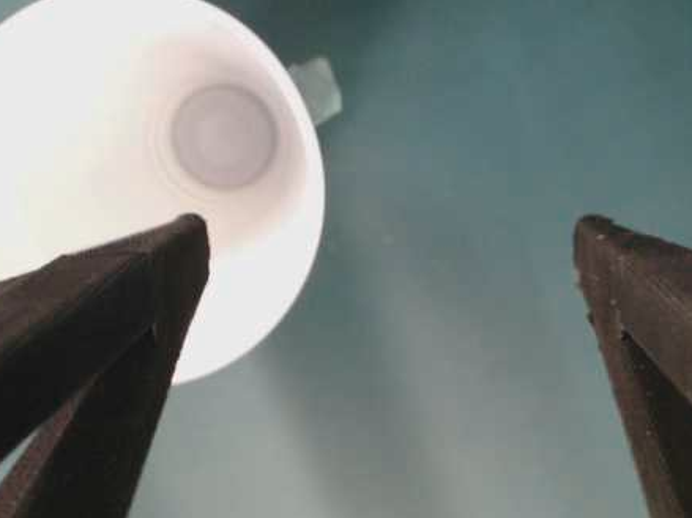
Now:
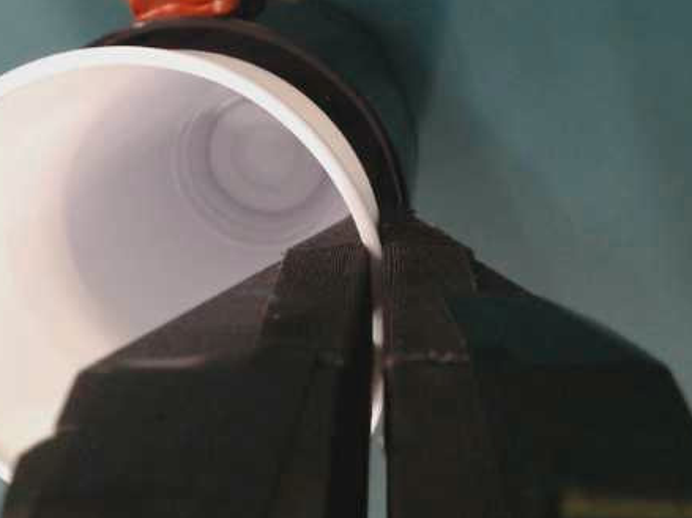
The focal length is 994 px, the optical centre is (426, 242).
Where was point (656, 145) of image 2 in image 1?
out of view
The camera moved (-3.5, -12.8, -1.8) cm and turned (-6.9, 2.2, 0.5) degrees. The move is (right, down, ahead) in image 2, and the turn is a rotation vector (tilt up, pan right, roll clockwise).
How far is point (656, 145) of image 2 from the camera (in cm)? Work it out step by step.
Same point in image 1: out of view, so can't triangulate
Depth ≈ 23.8 cm
